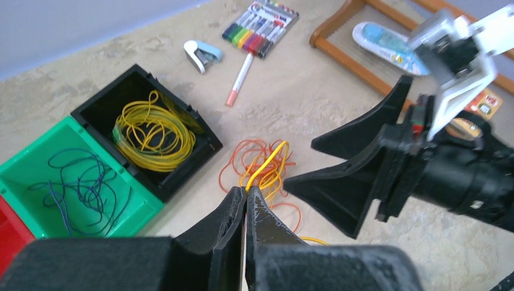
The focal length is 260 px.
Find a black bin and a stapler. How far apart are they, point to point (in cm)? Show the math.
Black bin: at (95, 114), depth ≈ 38.6 cm
Stapler: at (204, 54), depth ≈ 49.4 cm
Gap in the image plane ≈ 19.0 cm
Depth gap = 49.4 − 38.6 = 10.8 cm
Distance = √(gap in the image plane² + depth gap²) = √(19.0² + 10.8²) = 21.9 cm
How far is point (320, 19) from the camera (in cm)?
55.0
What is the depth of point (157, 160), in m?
0.38
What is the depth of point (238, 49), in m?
0.52
